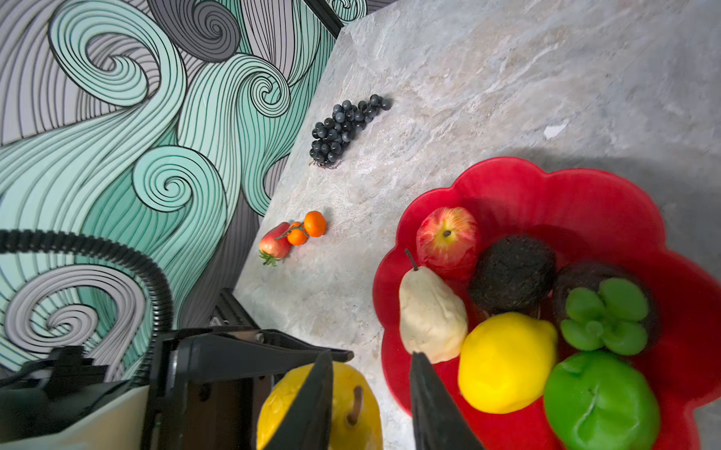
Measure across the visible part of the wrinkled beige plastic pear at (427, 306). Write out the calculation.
Real size ~ 5.7 cm
Edge pixels: (400, 307), (463, 305)
Size in the image = sqrt((463 - 400)**2 + (307 - 305)**2) = 63 px
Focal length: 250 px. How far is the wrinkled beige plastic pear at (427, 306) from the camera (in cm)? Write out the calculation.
Distance from the camera = focal length * real size / size in the image = 250 * 5.7 / 63 = 22.6 cm
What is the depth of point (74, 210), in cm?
45.4
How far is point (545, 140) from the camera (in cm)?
27.8
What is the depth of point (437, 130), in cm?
37.6
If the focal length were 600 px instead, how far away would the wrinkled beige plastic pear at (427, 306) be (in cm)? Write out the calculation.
Distance from the camera = focal length * real size / size in the image = 600 * 5.7 / 63 = 54.3 cm
